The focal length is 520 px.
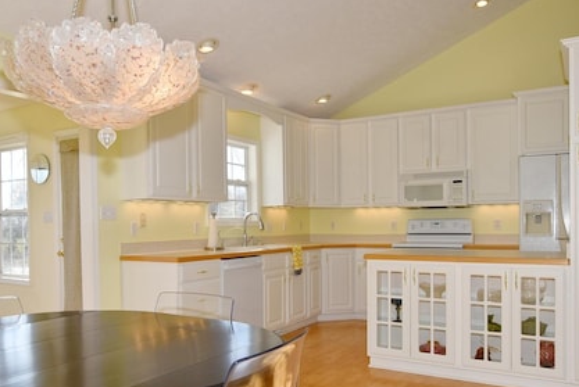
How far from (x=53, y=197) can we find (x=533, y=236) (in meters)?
4.57

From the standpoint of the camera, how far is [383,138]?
589 centimetres

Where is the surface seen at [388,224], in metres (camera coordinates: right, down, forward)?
(1.15, 0.37, 6.11)

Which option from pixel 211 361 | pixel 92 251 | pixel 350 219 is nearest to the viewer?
pixel 211 361

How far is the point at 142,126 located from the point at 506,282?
110 inches

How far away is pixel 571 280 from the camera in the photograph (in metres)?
3.29

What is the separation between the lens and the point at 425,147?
18.6ft

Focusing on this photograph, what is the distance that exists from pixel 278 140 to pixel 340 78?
94 cm

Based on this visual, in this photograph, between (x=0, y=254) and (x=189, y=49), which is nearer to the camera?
(x=189, y=49)

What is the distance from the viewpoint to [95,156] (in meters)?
3.79

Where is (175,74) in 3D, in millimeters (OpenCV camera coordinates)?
(-462, -480, 2100)

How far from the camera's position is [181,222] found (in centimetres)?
456

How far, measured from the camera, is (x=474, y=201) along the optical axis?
17.8 feet

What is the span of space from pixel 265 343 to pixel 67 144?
3.71 metres

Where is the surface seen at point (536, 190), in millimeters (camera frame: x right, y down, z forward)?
(2300, -18, 4947)

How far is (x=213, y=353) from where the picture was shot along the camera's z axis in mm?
1609

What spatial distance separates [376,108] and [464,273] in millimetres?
3123

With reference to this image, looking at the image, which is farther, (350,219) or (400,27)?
(350,219)

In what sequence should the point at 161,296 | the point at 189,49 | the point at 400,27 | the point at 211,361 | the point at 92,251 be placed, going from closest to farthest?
the point at 211,361 < the point at 189,49 < the point at 161,296 < the point at 92,251 < the point at 400,27

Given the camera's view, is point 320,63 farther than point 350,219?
No

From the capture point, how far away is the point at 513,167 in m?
5.24

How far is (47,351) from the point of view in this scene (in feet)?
5.34

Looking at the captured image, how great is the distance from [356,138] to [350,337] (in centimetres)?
231
